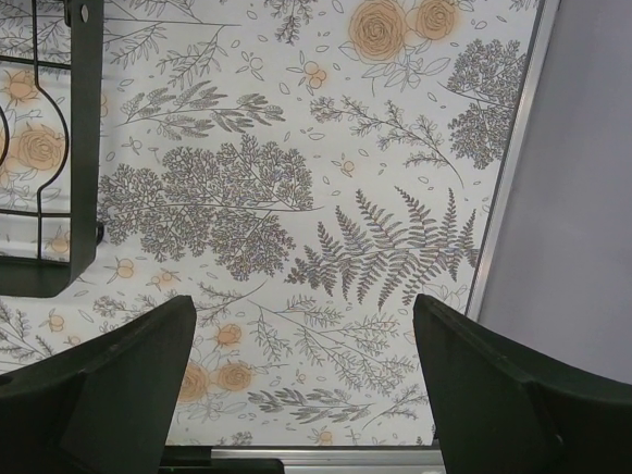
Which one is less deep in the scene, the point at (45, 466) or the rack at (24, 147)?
Between the rack at (24, 147) and the point at (45, 466), the nearer to the camera turns out to be the point at (45, 466).
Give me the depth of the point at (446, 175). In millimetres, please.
The point at (446, 175) lies at roughly 327 millimetres from the camera.
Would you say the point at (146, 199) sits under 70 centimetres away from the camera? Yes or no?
Yes.
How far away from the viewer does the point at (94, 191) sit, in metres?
Along the camera's viewing axis, the point at (94, 191) is 0.265 metres out.
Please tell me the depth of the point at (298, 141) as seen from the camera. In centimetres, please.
The point at (298, 141) sits 30.4 centimetres from the camera.
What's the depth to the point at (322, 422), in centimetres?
From the lens, the point at (322, 422) is about 37.5 centimetres away.
